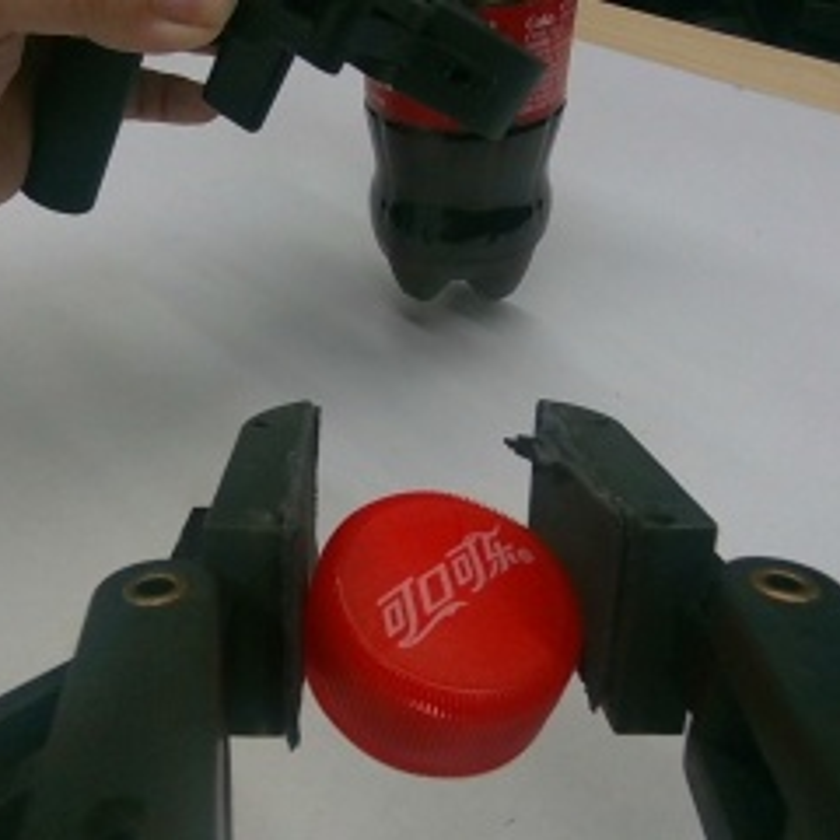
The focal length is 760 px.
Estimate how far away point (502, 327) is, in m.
0.291
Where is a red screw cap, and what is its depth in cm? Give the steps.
Location: (442, 631)
Opposite edges: (374, 758), (498, 511)
Apparent size = sqrt((498 - 374)**2 + (758 - 511)**2) = 276 px
Physical size ~ 3.1 cm
Distance = focal length * physical size / apparent size = 760 * 3.1 / 276 = 8.5 cm
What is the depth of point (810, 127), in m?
0.363
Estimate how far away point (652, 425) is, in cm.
25.4
